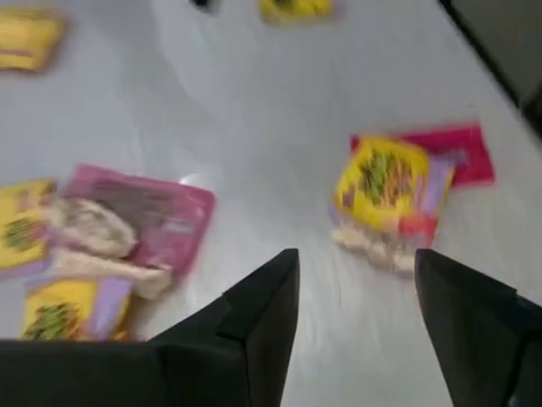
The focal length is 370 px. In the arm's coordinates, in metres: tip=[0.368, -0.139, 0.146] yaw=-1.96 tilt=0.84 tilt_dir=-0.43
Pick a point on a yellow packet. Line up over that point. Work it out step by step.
Yellow packet: at (3, 218)
Spot straight below the gripper: (333, 341)
Offset right in the picture ~ -0.234 m
Offset up in the picture ~ 0.079 m
Picture right, in the arm's axes = (cos(yaw), sin(yaw)) = (cos(-1.96), sin(-1.96)) = (-0.379, -0.925)
Picture up, in the arm's axes = (-sin(yaw), cos(yaw)) = (0.925, -0.379)
Move = offset right * picture right + offset up * picture up = -0.234 * (-0.379, -0.925) + 0.079 * (0.925, -0.379) = (0.162, 0.187) m
New position = tip + move = (0.368, -0.139) + (0.162, 0.187) = (0.530, 0.048) m
Length of the move = sqrt(0.162**2 + 0.187**2) = 0.247 m
Lined up before moving (within 0.02 m)? 0.247 >= 0.02, so no
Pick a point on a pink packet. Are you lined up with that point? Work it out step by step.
Pink packet: at (167, 208)
Spot straight below the gripper: (333, 341)
Offset right in the picture ~ -0.122 m
Offset up in the picture ~ 0.090 m
Picture right, in the arm's axes = (cos(yaw), sin(yaw)) = (cos(-1.96), sin(-1.96)) = (-0.379, -0.925)
Picture up, in the arm's axes = (-sin(yaw), cos(yaw)) = (0.925, -0.379)
Move = offset right * picture right + offset up * picture up = -0.122 * (-0.379, -0.925) + 0.090 * (0.925, -0.379) = (0.129, 0.079) m
New position = tip + move = (0.368, -0.139) + (0.129, 0.079) = (0.497, -0.060) m
Length of the move = sqrt(0.129**2 + 0.079**2) = 0.151 m
Lined up (within 0.02 m)? 0.151 >= 0.02, so no
